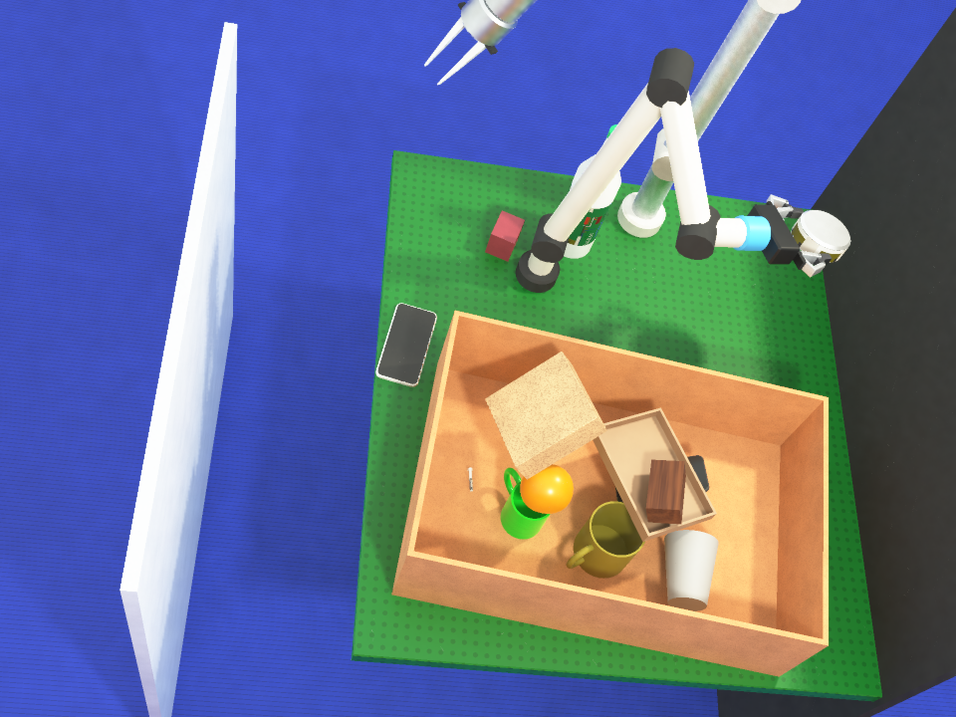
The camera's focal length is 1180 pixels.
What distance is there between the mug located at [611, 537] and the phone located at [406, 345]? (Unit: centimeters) 45 centimetres
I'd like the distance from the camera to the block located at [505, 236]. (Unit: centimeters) 203 centimetres
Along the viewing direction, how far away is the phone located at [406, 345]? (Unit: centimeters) 194 centimetres
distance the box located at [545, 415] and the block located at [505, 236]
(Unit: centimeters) 43 centimetres
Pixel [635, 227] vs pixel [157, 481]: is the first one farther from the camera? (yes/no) Yes
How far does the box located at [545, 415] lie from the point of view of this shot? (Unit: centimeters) 171 centimetres
